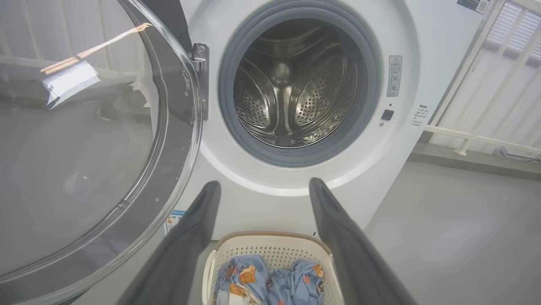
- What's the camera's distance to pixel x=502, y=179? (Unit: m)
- about 1.283 metres
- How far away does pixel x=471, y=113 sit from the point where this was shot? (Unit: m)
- about 1.249 metres
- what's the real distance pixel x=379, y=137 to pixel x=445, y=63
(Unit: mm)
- about 186 millimetres
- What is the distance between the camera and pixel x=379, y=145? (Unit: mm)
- about 489 millimetres
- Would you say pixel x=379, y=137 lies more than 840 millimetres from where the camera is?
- no
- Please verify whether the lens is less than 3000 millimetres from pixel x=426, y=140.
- yes
